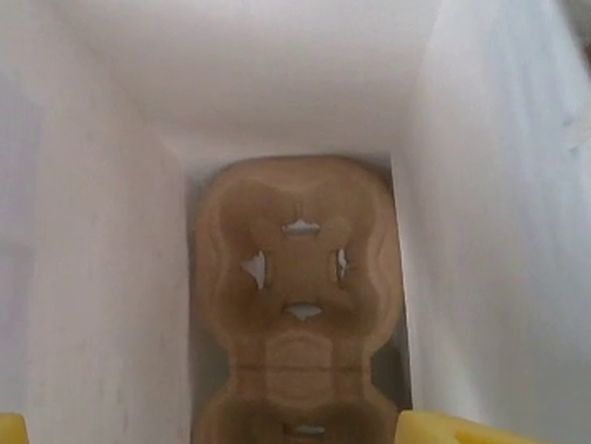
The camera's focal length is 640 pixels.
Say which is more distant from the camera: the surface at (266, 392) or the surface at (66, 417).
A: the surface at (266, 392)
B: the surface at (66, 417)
A: the surface at (266, 392)
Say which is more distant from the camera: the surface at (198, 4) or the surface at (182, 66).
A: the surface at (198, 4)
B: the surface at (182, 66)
B: the surface at (182, 66)
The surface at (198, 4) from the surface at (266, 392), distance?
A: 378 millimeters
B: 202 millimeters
B: 202 millimeters
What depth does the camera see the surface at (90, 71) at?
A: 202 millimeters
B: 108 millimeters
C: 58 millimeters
A: 202 millimeters
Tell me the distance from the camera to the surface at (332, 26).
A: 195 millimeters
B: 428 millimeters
A: 195 millimeters
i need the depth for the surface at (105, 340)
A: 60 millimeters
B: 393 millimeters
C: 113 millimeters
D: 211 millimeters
D: 211 millimeters
